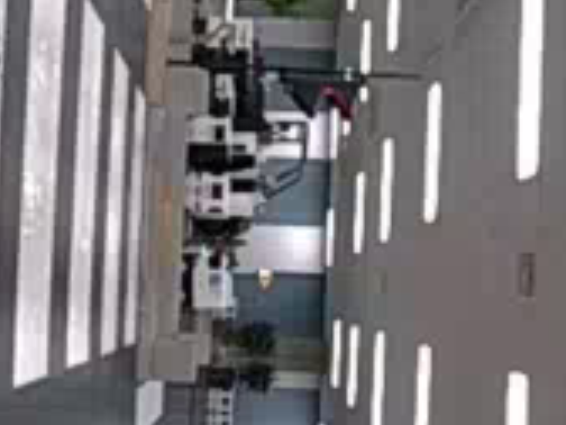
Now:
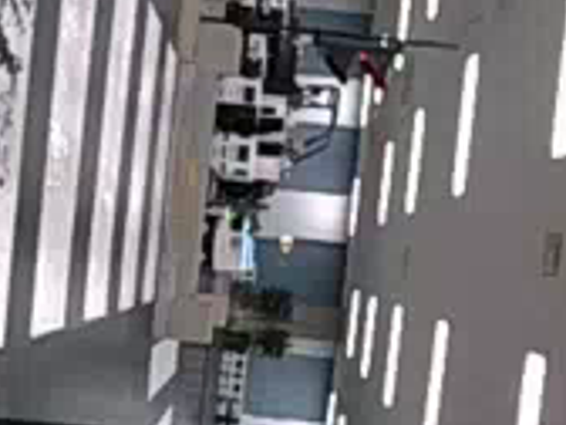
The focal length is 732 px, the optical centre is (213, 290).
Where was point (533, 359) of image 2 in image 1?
[516, 379]
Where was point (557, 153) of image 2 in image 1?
[523, 174]
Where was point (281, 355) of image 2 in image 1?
[266, 390]
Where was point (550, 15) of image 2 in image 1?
[506, 42]
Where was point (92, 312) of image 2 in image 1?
[75, 358]
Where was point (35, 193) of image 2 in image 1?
[11, 243]
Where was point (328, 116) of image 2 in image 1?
[298, 150]
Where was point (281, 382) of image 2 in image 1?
[268, 417]
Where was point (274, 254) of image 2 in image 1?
[253, 289]
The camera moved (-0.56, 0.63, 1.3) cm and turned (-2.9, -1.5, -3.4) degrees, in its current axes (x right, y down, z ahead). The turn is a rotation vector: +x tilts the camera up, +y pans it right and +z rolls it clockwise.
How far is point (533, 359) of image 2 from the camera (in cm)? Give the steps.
In image 1: (516, 379)
Lens distortion: small
With the camera's turn undone = (516, 379) rotated by (2.9, 1.5, 3.4) degrees = (532, 361)
Shift in y = 361 - 359 = 2 px, too small to triangulate
Depth: about 434.3 cm
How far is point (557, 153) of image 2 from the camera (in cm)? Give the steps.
In image 1: (523, 174)
Lens distortion: small
With the camera's turn undone = (523, 174) rotated by (2.9, 1.5, 3.4) degrees = (556, 154)
Shift in x = 556 - 557 = -1 px, too small to triangulate
Depth: about 434.3 cm
